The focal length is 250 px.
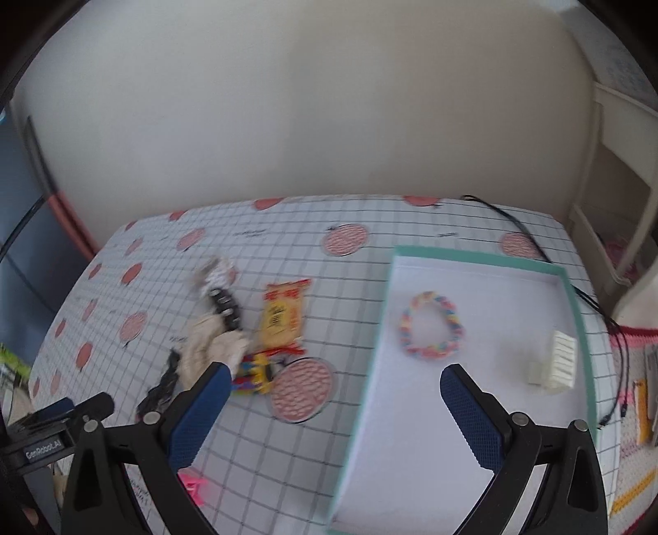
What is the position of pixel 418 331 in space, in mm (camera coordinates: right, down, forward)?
(83, 40, 239)

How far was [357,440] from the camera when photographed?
0.176 meters

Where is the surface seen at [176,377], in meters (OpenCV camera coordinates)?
(-0.169, 0.094, 0.223)

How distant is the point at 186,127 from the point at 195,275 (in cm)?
42.0

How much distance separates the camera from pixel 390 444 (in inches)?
7.04

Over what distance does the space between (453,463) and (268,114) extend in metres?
0.594

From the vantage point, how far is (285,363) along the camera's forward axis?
0.813ft

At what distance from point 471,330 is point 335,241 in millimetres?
217

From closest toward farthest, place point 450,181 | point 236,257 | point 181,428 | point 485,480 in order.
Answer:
1. point 181,428
2. point 485,480
3. point 236,257
4. point 450,181

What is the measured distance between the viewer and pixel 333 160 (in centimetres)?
45.8

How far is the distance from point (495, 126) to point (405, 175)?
8.25 inches

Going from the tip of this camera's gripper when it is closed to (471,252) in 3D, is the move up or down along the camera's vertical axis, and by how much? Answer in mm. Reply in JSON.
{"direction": "up", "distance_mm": 80}

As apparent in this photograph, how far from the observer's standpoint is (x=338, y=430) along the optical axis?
197mm

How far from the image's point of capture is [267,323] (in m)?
0.252

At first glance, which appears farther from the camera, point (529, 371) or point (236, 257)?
point (236, 257)

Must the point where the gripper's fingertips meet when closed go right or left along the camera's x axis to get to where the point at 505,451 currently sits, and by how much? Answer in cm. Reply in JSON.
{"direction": "right", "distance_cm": 5.1}

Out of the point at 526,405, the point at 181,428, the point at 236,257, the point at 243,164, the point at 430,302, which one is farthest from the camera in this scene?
the point at 243,164

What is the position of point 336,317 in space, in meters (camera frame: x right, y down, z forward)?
(0.003, 0.029, 0.274)

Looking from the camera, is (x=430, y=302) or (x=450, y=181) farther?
(x=450, y=181)

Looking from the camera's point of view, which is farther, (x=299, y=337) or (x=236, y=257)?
(x=236, y=257)

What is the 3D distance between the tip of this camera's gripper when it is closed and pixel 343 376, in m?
0.110

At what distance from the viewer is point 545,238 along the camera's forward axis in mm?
287

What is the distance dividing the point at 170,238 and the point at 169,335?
0.292 m

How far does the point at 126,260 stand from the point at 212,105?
1.406 feet

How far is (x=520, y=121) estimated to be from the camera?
272 millimetres

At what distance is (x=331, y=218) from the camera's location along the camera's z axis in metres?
0.392

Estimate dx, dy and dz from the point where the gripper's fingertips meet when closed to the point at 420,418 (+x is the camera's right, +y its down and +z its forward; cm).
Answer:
(7.3, 7.2, 5.8)
